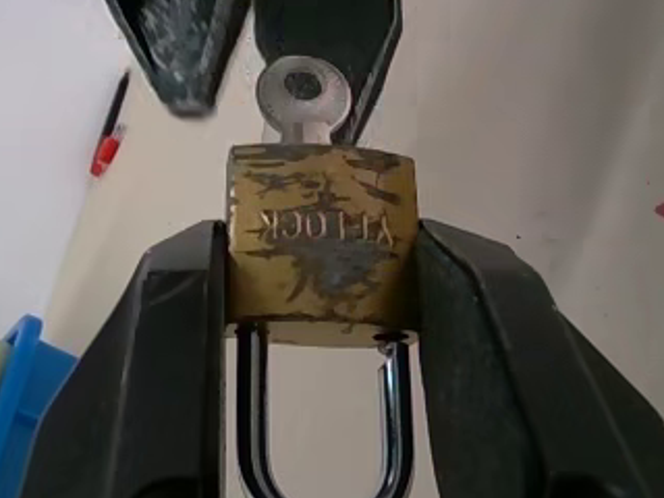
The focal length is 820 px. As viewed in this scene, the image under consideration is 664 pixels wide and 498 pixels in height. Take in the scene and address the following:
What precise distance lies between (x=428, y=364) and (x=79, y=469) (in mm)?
43

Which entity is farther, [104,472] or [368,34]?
[368,34]

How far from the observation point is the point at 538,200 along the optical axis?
0.710 ft

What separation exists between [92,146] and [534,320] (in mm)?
755

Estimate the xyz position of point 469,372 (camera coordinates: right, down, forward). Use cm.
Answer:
(1.2, 1.1, 7.7)

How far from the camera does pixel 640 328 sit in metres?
0.175

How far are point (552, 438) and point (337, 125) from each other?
0.056 meters

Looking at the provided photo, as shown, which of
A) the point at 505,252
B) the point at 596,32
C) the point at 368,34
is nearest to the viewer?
the point at 505,252

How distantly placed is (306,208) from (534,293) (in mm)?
28

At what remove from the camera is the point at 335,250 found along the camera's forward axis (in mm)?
93

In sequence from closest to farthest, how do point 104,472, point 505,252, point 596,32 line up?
point 104,472 → point 505,252 → point 596,32

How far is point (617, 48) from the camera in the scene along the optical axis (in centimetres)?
21.3

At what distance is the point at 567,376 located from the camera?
7.0 centimetres

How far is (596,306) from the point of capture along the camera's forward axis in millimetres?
186

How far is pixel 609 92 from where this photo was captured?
0.210 metres

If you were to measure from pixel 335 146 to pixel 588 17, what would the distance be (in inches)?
6.14

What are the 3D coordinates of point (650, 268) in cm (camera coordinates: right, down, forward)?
(6.6, 0.4, 17.8)

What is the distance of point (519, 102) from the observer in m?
0.240

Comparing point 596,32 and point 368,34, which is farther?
point 596,32

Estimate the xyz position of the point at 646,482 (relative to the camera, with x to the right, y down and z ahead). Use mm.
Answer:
(23, 17, 64)

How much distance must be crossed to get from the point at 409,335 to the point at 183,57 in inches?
1.67

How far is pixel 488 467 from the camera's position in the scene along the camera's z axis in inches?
2.82

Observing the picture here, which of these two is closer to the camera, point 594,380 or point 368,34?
point 594,380
